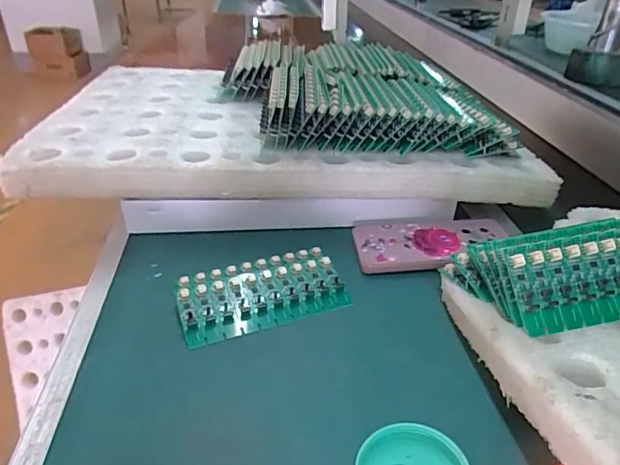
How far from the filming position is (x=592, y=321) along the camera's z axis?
32.0 centimetres

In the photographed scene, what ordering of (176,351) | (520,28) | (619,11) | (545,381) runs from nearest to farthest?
(545,381)
(176,351)
(619,11)
(520,28)

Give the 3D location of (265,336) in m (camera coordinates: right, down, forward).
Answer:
(-0.035, 0.082, 0.393)

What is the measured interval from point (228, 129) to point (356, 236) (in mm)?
193

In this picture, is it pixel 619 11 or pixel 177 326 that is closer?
pixel 177 326

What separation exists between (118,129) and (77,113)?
0.277 feet

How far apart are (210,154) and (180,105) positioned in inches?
5.82

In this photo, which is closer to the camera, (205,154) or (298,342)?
(298,342)

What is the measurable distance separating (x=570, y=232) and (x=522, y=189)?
167 mm

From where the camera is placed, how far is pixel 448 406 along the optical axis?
1.130ft

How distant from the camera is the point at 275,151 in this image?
0.51 m

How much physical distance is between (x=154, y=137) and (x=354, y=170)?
21.3 centimetres

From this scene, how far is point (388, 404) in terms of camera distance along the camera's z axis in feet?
1.14

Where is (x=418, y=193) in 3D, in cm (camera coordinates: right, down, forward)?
(11.0, -4.0, 49.2)

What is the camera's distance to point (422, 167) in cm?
49.2

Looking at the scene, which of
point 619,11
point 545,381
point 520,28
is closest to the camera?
point 545,381

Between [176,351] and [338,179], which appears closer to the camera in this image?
[176,351]

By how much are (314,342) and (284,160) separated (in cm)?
19.3

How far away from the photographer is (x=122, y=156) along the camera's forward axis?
48.8cm

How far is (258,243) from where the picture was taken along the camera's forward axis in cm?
53.4

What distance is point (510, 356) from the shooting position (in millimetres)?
301

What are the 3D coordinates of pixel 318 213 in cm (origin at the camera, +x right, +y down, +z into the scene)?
(0.9, -2.0, 51.3)

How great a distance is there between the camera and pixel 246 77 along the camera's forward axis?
2.080ft
